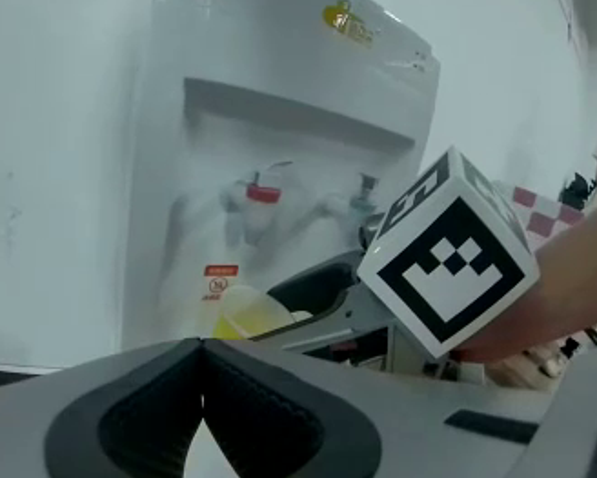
> depth from camera for the dispenser located at (286, 124)
I need it in cm. No need to be exact. Say it as you would aloud.
Twenty centimetres
> What's the camera depth reading for the spot at (101, 13)? I need it in cm. No need to be exact. Say it as you would aloud.
Twenty-five centimetres
> Check which of the spot at (374, 260) and the spot at (184, 326) is farther from the camera.
The spot at (184, 326)
> What distance is the spot at (277, 264) from the camera at? I need it in cm. No need to be exact. Say it as you would aloud.
Twenty-nine centimetres
> In this photo, does the spot at (8, 340) lie less than 87 centimetres from the point the shot was taken from?
Yes
> Let me know the depth of the spot at (383, 262). I need it in cm. No need to be exact. Say it as you would aloud.
Fourteen centimetres
> Estimate the distance from the camera to the spot at (326, 31). I need it in cm. No need to be exact. Say it as you would aloud.
Eighteen centimetres
